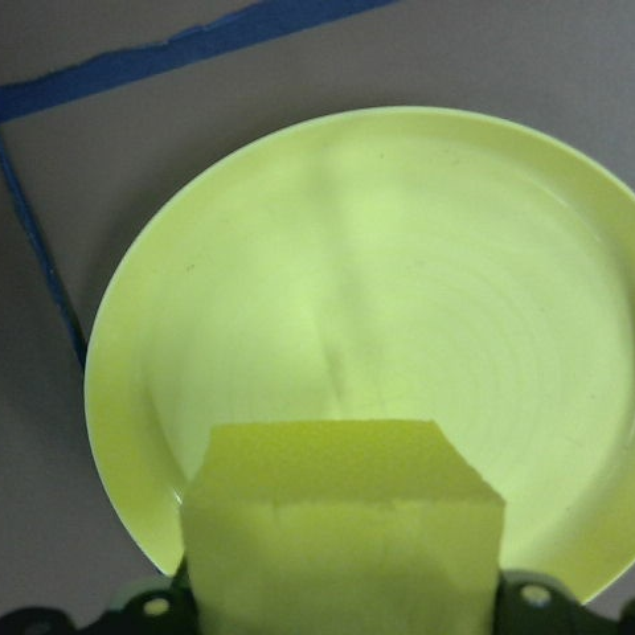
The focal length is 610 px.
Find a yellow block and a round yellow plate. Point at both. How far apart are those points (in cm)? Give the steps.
Yellow block: pixel (343, 529), depth ≈ 10.8 cm
Round yellow plate: pixel (413, 306), depth ≈ 19.7 cm
Difference across the image ≈ 5.1 cm
Depth difference = 19.7 - 10.8 = 8.9 cm
Distance = √(difference across the image² + depth difference²) = √(5.1² + 8.9²) = 10.3 cm
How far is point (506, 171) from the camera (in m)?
0.179
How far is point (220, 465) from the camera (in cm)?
12.3
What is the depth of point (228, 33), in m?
0.175
